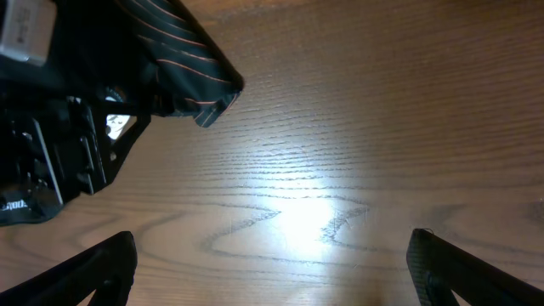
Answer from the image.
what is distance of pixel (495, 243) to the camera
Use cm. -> Pixel (495, 243) appears at a camera distance of 24 cm.
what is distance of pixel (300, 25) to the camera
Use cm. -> Pixel (300, 25) appears at a camera distance of 21 cm.
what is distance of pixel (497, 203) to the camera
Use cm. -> Pixel (497, 203) appears at a camera distance of 23 cm.
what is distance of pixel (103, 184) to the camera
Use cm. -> Pixel (103, 184) appears at a camera distance of 19 cm.
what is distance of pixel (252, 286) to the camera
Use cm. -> Pixel (252, 286) appears at a camera distance of 32 cm.
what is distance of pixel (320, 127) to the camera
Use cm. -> Pixel (320, 127) appears at a camera distance of 24 cm.
